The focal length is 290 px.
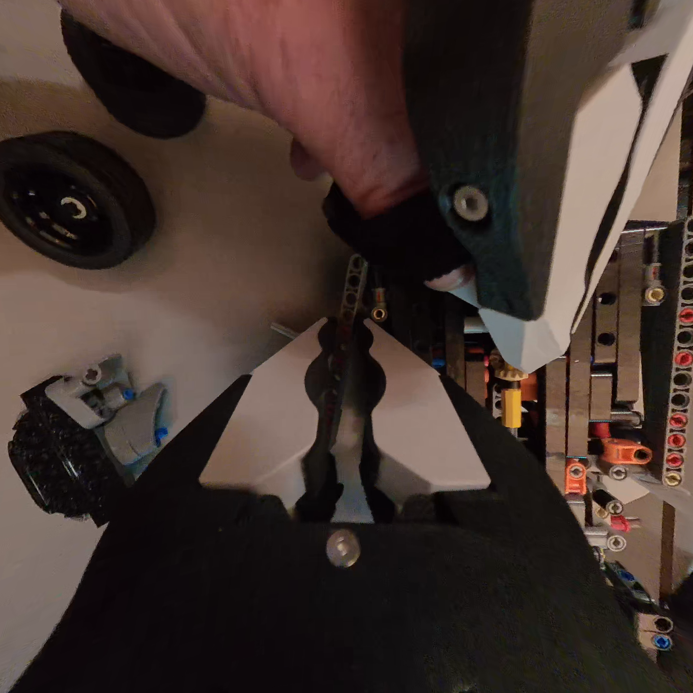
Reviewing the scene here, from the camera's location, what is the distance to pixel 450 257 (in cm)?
6.6

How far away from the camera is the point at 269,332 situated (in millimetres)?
155

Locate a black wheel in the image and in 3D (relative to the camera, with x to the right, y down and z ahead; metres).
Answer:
(71, 202), at (-0.100, -0.052, 0.106)

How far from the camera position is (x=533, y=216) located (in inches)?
1.67

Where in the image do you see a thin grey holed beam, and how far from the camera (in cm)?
(352,285), 14.0 cm

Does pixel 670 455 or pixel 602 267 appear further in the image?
pixel 670 455

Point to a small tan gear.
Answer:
(504, 369)

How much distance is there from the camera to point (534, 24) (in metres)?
0.026

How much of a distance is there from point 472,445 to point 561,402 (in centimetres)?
7.4

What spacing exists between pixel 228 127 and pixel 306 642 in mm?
183

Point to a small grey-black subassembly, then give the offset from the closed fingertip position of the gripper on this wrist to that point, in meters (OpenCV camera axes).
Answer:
[86,431], offset (-0.111, 0.051, -0.029)

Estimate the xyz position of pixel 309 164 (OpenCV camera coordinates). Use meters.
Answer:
(-0.012, -0.059, 0.094)

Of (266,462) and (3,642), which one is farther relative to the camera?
(3,642)

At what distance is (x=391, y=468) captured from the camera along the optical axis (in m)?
0.069

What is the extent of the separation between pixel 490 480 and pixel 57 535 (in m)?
0.191

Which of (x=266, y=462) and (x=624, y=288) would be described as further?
(x=624, y=288)

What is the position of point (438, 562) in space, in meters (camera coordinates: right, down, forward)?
(0.015, 0.035, 0.048)

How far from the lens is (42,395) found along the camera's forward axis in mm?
121

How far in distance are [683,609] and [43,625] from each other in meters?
0.524

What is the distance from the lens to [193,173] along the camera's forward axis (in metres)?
0.137

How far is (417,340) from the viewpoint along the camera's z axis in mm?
127
